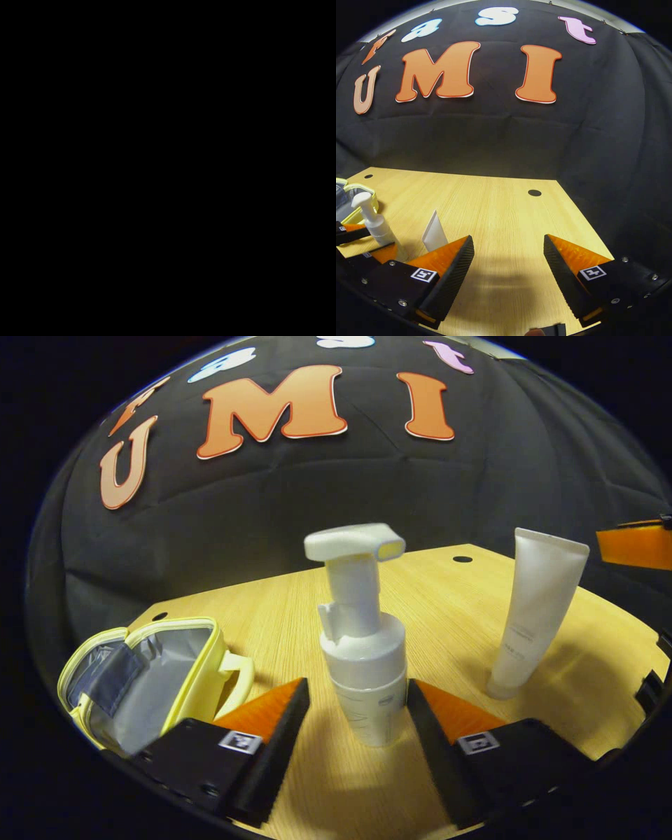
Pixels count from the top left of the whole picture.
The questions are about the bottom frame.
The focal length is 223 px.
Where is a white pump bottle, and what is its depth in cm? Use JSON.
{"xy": [363, 643], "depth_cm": 9.7}
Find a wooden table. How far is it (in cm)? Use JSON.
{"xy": [444, 616], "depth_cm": 34.2}
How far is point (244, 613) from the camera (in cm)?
41.9
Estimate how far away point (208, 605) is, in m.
0.475
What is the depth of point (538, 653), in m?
0.138
